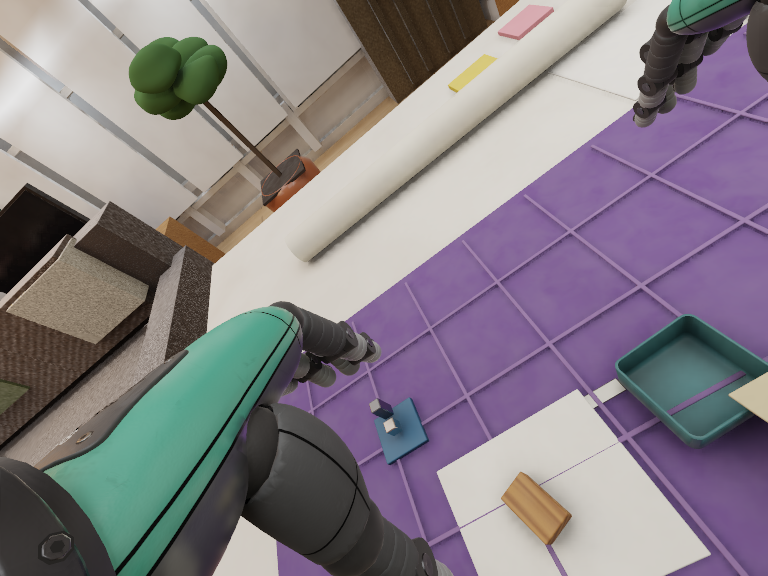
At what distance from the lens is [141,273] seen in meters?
1.74

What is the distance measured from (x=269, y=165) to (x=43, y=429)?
2.02 metres

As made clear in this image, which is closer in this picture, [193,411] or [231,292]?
[193,411]

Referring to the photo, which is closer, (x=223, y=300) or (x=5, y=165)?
(x=223, y=300)

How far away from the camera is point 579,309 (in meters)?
0.51

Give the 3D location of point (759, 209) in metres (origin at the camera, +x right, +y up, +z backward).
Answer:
(0.469, 0.098, -0.441)

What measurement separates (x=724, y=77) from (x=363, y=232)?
2.369 ft

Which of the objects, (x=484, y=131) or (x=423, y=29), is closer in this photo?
(x=484, y=131)

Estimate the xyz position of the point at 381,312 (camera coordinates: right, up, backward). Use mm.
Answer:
(-5, -50, -719)

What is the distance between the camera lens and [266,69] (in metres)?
2.57

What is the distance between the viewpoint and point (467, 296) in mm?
623

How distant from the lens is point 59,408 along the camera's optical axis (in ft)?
6.57

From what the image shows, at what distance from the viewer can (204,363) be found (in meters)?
0.09

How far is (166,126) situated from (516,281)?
297.4cm

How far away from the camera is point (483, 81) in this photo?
32.18 inches

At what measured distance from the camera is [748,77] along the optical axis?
54.4 centimetres

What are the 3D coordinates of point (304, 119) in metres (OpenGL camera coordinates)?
(-0.687, 1.456, -3.055)

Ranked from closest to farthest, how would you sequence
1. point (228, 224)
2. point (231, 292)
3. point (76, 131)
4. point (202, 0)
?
1. point (231, 292)
2. point (202, 0)
3. point (76, 131)
4. point (228, 224)

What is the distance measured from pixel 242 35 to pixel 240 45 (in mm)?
75

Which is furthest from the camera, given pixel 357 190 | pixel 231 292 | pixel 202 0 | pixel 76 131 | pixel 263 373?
pixel 76 131

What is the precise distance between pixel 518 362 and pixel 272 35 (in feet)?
9.40

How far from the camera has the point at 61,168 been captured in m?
2.58

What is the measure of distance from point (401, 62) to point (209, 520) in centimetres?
316.2
